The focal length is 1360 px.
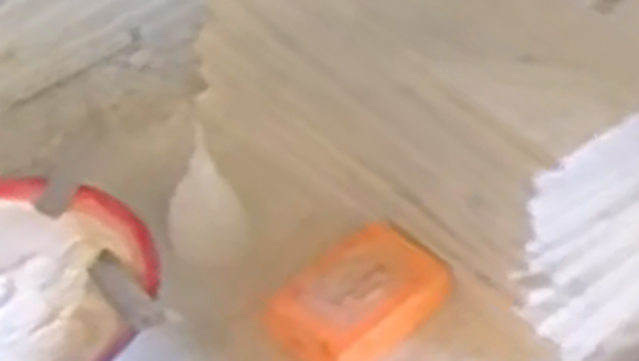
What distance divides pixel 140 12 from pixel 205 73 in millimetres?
108

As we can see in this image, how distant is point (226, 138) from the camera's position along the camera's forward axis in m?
0.884

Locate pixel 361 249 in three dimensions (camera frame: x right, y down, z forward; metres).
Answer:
(0.024, 0.039, 0.786)

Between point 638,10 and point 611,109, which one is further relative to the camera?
point 638,10

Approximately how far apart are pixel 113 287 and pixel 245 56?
0.186 metres

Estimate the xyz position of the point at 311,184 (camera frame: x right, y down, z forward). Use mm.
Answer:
(-5, 2, 845)

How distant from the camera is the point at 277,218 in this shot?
86.1cm

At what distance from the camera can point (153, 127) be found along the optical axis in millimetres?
919

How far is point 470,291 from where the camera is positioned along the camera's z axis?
2.626ft

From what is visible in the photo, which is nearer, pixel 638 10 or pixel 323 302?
pixel 323 302

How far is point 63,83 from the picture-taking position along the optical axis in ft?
3.033

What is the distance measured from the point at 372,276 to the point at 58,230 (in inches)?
7.34

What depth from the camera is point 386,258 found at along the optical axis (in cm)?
78.3

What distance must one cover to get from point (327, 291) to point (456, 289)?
8.5 cm

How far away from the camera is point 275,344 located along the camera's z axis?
755mm

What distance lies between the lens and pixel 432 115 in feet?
2.518

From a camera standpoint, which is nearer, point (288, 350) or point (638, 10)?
point (288, 350)

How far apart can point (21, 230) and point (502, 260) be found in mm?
277

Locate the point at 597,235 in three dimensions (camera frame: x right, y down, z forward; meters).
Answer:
(0.153, 0.031, 0.770)

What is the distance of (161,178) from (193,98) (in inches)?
2.43

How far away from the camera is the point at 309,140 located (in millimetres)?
841
